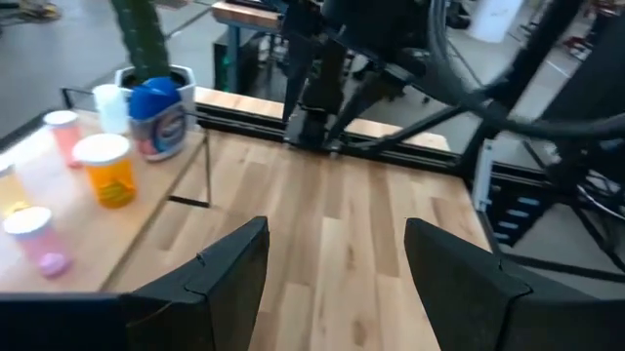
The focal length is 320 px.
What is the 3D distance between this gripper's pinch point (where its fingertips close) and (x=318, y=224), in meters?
0.453

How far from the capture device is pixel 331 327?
425 mm

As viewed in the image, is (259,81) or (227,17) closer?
(227,17)

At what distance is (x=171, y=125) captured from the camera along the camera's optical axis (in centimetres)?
37.9

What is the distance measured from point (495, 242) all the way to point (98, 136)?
2.123 ft

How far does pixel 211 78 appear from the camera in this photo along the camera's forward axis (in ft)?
8.752

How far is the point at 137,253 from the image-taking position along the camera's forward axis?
460 millimetres

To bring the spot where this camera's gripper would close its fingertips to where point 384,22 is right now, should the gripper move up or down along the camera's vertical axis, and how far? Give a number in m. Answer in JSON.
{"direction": "up", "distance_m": 0.140}

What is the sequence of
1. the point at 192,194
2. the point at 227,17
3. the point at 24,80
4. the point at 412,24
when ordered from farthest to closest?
the point at 24,80 → the point at 227,17 → the point at 192,194 → the point at 412,24

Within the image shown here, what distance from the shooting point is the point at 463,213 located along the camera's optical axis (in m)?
0.647

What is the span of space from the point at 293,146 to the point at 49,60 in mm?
2900

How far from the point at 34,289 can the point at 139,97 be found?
0.666 ft

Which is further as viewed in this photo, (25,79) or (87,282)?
(25,79)

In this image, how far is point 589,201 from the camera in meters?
2.047

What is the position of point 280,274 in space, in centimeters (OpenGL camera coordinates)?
(-5.0, -14.4, -47.2)

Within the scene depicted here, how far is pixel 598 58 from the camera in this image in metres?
2.471

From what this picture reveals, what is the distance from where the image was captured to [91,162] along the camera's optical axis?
0.964 ft

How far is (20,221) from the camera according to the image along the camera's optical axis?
23.2 cm

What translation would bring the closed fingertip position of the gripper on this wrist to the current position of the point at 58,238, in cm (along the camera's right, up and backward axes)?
(-22.1, -3.1, -14.8)

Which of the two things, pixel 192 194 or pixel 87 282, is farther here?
pixel 192 194

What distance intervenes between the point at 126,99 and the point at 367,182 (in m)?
0.456

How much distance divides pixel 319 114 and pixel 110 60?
282.0cm

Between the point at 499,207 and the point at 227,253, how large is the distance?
0.836m

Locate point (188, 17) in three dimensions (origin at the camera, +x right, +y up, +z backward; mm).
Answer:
(-1515, 1947, -3786)

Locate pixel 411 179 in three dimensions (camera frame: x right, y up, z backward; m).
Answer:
(0.216, -0.004, -0.703)

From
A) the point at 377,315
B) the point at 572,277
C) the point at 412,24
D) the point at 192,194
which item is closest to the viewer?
the point at 412,24

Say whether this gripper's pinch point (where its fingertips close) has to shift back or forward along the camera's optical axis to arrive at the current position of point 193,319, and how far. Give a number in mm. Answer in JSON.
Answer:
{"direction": "back", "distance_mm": 58}
